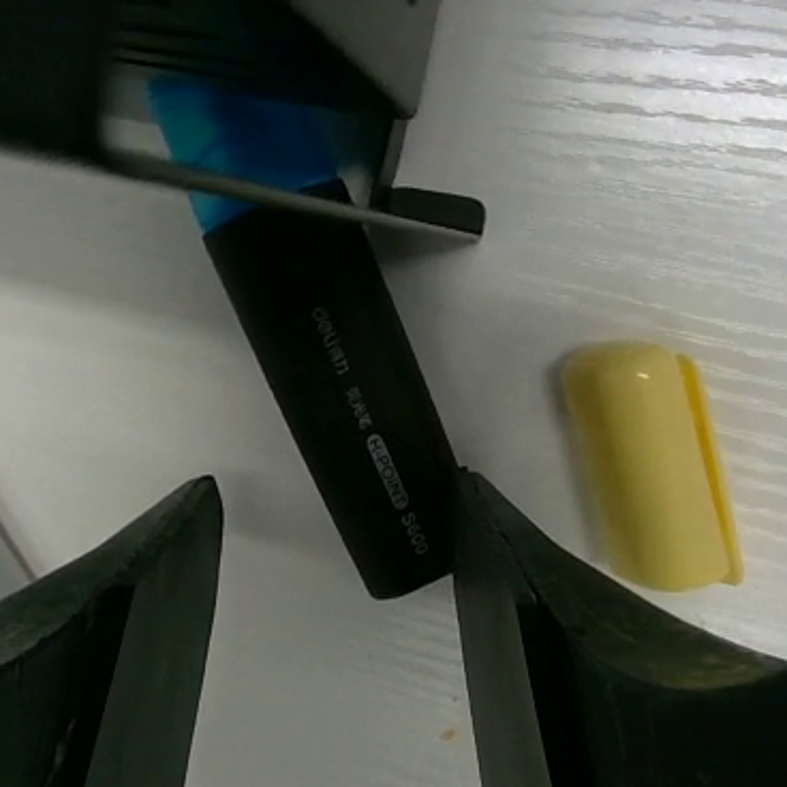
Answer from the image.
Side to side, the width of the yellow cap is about 2 centimeters.
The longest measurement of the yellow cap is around 4 centimeters.
